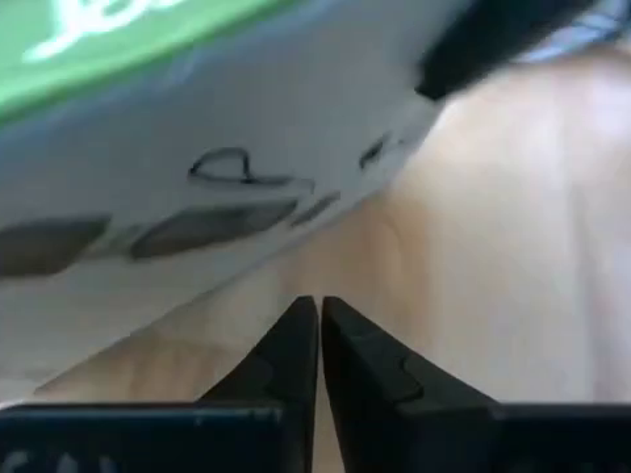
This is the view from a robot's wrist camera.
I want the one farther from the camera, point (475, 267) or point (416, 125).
Point (475, 267)
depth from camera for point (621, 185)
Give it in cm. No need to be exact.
About 15 cm
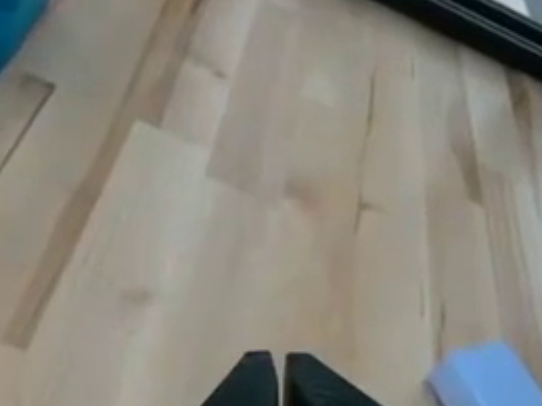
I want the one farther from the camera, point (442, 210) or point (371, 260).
Point (442, 210)
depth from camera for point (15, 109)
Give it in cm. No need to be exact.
About 33 cm
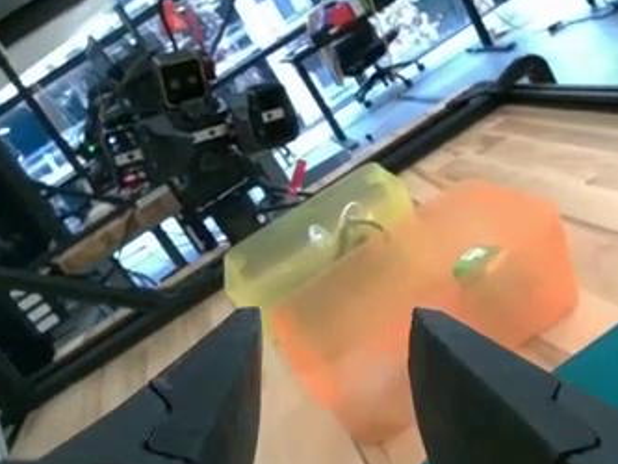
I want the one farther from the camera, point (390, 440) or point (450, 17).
Point (450, 17)
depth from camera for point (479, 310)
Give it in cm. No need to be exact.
About 35 cm
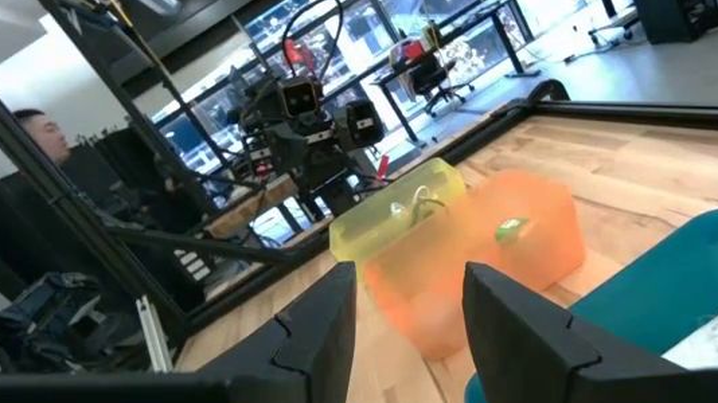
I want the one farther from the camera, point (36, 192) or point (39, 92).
Point (39, 92)
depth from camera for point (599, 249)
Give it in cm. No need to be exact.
About 36 cm
